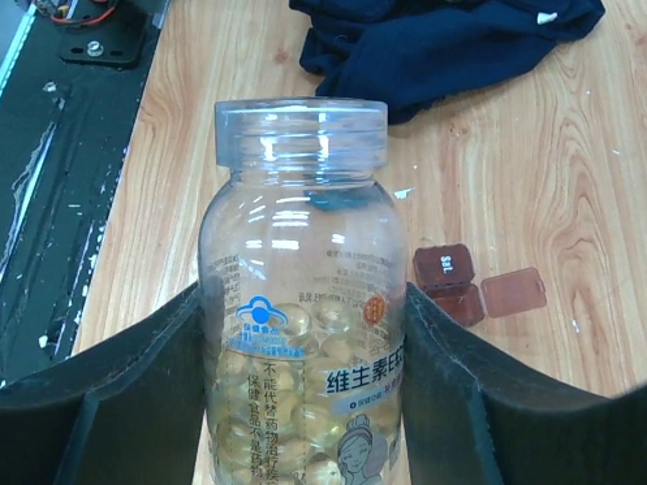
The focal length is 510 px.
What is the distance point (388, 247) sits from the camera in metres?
0.11

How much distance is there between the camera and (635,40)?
1.567 feet

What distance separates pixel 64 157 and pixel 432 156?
29.9 cm

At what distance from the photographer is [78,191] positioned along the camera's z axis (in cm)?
39.4

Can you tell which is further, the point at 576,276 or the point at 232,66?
the point at 232,66

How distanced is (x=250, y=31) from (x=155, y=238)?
220 millimetres

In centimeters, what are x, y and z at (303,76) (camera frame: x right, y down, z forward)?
(-1.7, -14.8, 44.6)

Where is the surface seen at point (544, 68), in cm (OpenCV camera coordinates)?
(20.5, -16.1, 45.9)

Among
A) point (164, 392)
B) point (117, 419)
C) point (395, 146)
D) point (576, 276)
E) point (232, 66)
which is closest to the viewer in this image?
point (117, 419)

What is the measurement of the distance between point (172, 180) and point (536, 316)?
0.965 ft

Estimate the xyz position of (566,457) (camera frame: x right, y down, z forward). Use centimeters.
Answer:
(2.3, 2.0, 4.8)

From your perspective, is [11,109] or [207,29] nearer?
[11,109]

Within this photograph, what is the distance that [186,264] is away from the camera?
1.221 feet

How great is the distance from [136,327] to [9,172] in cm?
36.5

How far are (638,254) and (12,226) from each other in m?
0.48

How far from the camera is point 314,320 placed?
0.341 ft

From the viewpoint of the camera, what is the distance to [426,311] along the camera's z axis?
0.12 m

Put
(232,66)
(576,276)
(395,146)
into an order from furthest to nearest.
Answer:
(232,66) > (395,146) > (576,276)

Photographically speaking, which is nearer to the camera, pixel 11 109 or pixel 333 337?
pixel 333 337

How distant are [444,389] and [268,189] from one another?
5.3 cm

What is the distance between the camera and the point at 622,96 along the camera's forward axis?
0.45m

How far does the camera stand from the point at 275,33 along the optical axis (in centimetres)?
46.7

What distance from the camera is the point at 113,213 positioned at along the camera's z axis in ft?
1.27
